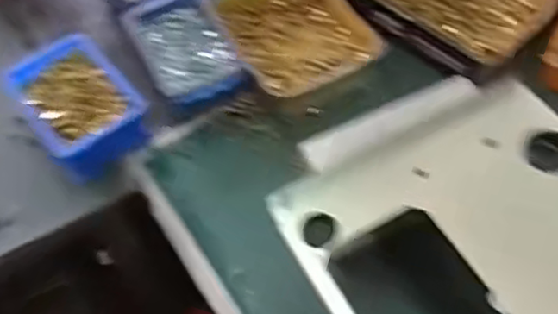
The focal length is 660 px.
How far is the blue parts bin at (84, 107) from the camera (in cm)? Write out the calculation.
Edges: (42, 47), (118, 159)
True size ≈ 14.6 cm
Size in the image = √((118 − 42)² + (159 − 47)²) = 135 px
Depth = focal length × true size / size in the image = 660 × 14.6 / 135 = 71.4 cm
